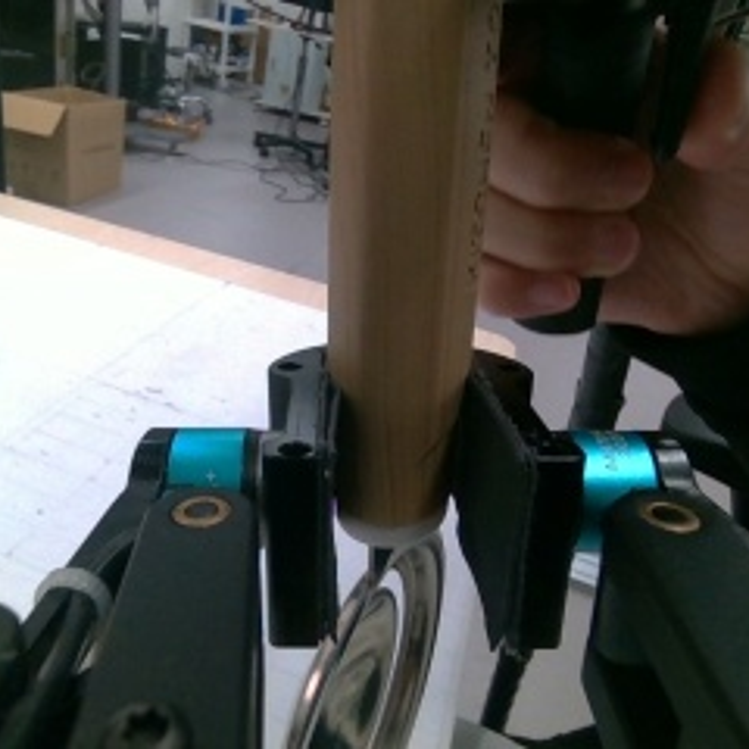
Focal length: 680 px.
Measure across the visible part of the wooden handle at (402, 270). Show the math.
Real span ≈ 2.0 cm
Edge pixels: (330, 267), (477, 275)
Span in the image = √((477 - 330)² + (275 - 267)²) = 147 px
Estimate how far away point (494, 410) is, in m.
0.090
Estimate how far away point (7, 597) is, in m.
0.269
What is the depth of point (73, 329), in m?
0.468
